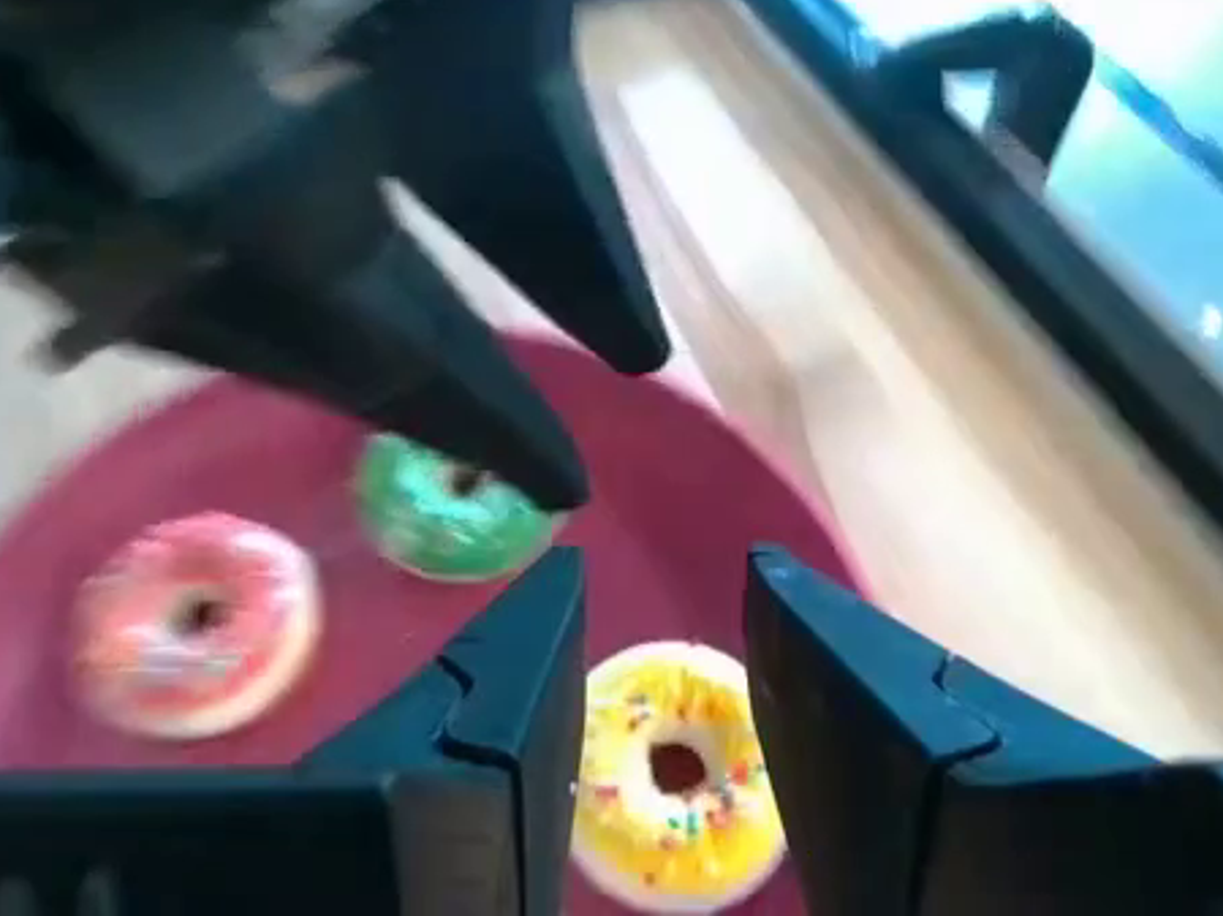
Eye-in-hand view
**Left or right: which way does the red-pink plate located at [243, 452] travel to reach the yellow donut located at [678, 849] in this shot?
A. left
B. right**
B

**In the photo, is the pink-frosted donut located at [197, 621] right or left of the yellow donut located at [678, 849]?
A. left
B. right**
A

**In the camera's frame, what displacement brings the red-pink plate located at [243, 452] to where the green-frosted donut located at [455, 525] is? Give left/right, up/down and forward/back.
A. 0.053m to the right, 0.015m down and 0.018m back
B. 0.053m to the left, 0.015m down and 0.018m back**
A

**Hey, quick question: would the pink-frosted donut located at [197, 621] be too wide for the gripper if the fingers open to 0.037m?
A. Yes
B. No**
A

